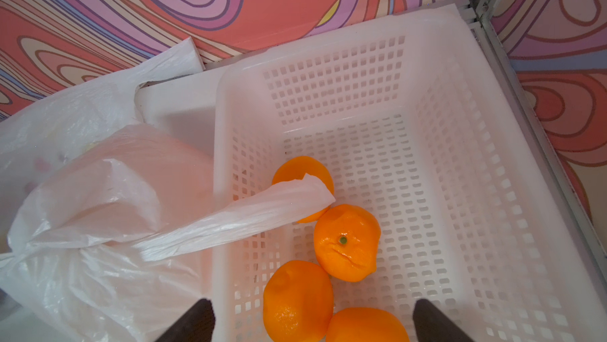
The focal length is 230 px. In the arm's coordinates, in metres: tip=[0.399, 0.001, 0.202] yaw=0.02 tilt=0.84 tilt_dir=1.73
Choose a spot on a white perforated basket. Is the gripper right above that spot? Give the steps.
White perforated basket: at (350, 68)
Where the gripper would land: (336, 289)
Error right in the image ≈ 0.027 m
Error up in the image ≈ 0.233 m
Image right, in the arm's axes = (cos(yaw), sin(yaw)) = (cos(0.02), sin(0.02)) = (1.000, 0.020)
Image up, in the arm's axes = (-sin(yaw), cos(yaw)) = (-0.020, 1.000)
Move = error right × image right + error up × image up = 0.027 × (1.000, 0.020) + 0.233 × (-0.020, 1.000) = (0.022, 0.234) m
Target = tip + move = (0.399, 0.001) + (0.022, 0.234) = (0.421, 0.235) m
Length of the move = √(0.022² + 0.234²) = 0.235 m
Lined up (within 0.02 m)? 0.235 ≥ 0.02, so no
